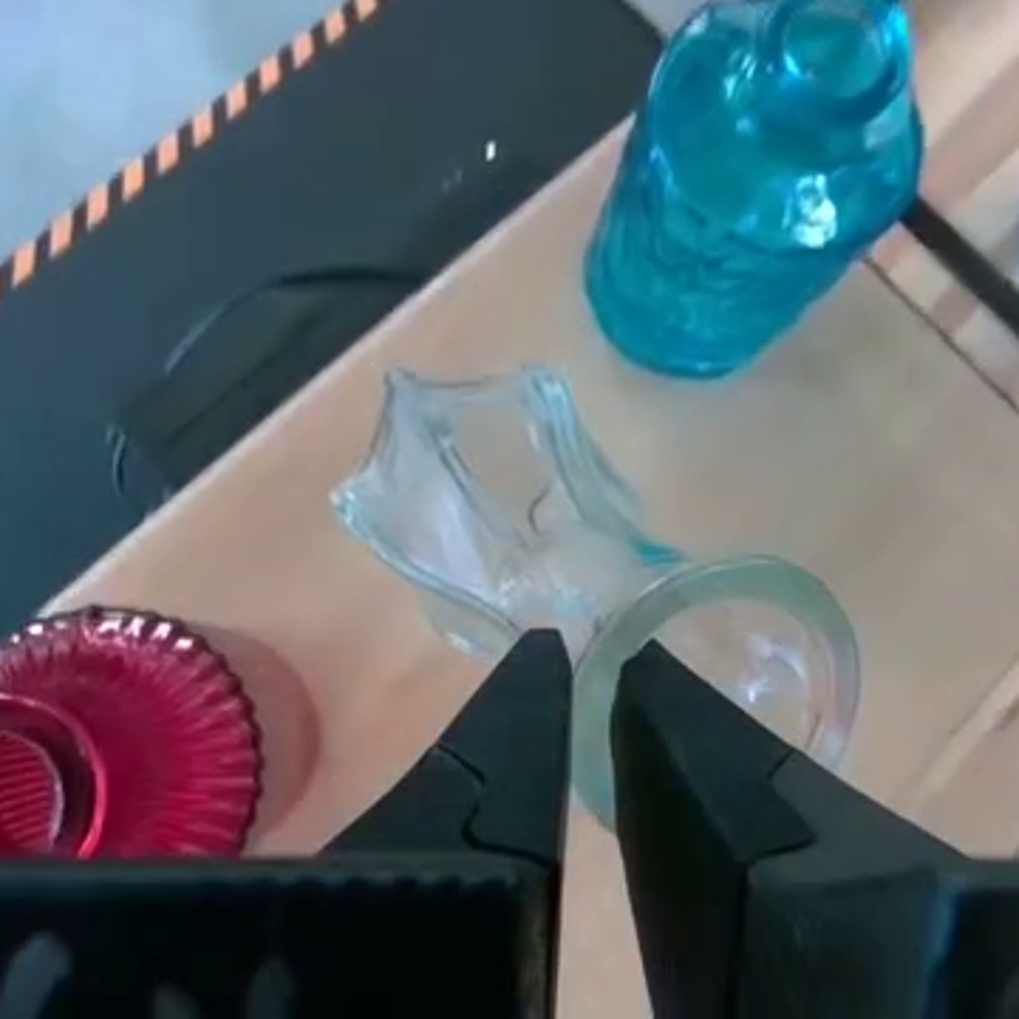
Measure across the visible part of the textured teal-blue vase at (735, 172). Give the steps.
True size ≈ 5.8 cm
Edges: (632, 135), (888, 227)
Apparent size = √((888 - 632)² + (227 - 135)²) = 272 px
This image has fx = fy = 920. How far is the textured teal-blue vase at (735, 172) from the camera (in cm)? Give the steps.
Depth = focal length × true size / apparent size = 920 × 5.8 / 272 = 19.6 cm
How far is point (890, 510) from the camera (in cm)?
26.9
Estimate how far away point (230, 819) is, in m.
0.156
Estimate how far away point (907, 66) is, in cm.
17.6
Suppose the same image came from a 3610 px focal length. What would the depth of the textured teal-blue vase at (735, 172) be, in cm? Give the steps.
Depth = focal length × true size / apparent size = 3610 × 5.8 / 272 = 77.0 cm
